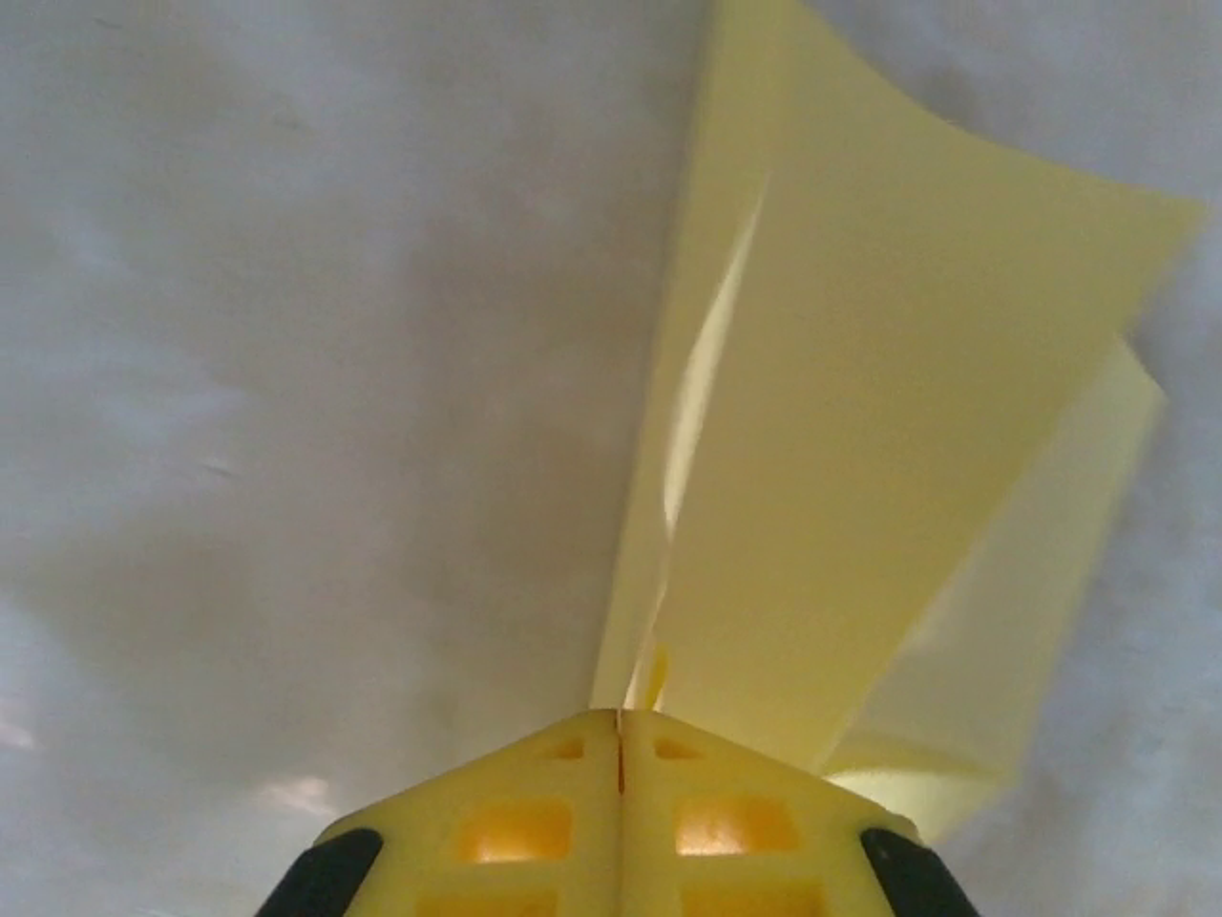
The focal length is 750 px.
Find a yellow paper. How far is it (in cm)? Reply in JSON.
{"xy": [902, 291], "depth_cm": 14.1}
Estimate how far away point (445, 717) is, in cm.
11.3
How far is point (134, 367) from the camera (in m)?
0.089
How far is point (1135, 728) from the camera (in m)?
0.200
